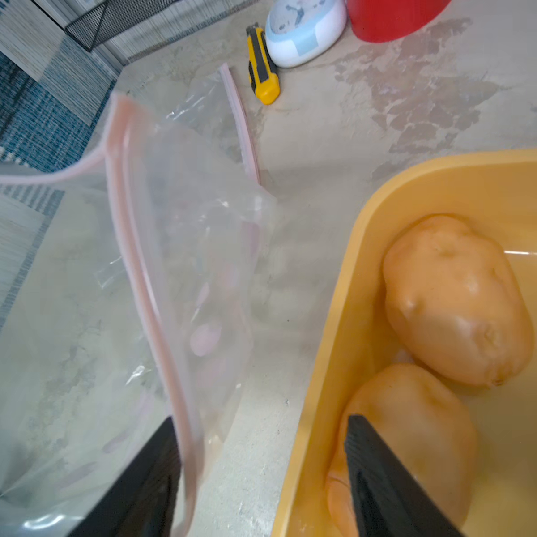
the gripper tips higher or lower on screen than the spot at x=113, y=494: Higher
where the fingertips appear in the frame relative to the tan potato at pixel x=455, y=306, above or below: Below
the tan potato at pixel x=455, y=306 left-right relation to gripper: Right
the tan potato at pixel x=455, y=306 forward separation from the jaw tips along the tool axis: 2.8 in
